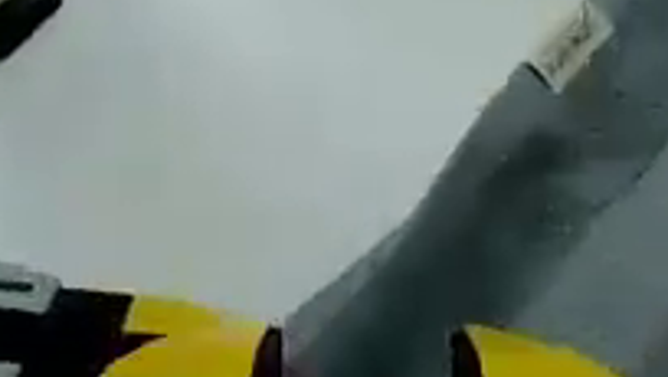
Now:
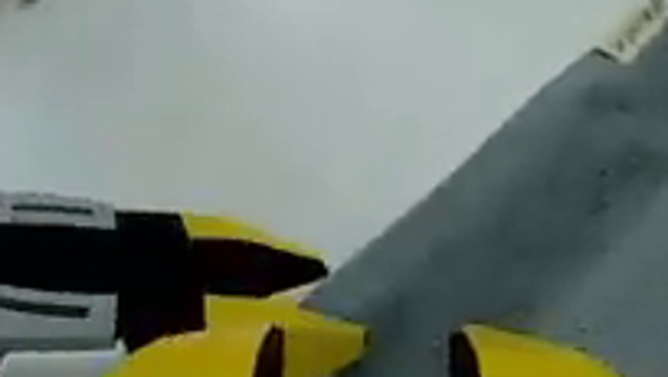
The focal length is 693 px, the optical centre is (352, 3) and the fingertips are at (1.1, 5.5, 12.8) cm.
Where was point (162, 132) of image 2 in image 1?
[128, 186]
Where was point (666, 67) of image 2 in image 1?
[591, 106]
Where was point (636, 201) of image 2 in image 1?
[559, 249]
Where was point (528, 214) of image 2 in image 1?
[458, 259]
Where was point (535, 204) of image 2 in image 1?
[465, 248]
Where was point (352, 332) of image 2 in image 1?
out of view
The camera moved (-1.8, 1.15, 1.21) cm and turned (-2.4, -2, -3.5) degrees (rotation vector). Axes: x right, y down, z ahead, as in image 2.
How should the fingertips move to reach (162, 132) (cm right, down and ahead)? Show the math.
Match in image 1: (128, 186)
Lens distortion: too large to triangulate
Estimated depth ≈ 34.6 cm
Right of the camera ≈ -9.9 cm
Down from the camera ≈ 6.7 cm
Offset = (right, down, depth) − fingertips = (-9.9, 6.7, 34.6) − (1.1, 5.5, 12.8) = (-11.0, 1.2, 21.8) cm
Would the fingertips close on that exact spot? no
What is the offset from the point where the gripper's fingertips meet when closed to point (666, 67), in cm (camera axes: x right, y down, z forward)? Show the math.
Match in image 1: (591, 106)
Lens distortion: too large to triangulate
Estimated depth ≈ 21.9 cm
Right of the camera ≈ 10.7 cm
Down from the camera ≈ 2.2 cm
Offset = (right, down, depth) − fingertips = (10.7, 2.2, 21.9) − (1.1, 5.5, 12.8) = (9.6, -3.3, 9.1) cm
Would the fingertips close on that exact spot? no
